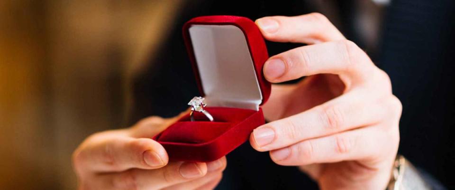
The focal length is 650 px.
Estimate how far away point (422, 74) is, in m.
0.47
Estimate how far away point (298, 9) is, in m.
0.43
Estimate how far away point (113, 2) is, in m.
0.41
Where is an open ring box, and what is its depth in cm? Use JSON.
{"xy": [221, 88], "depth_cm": 37.6}
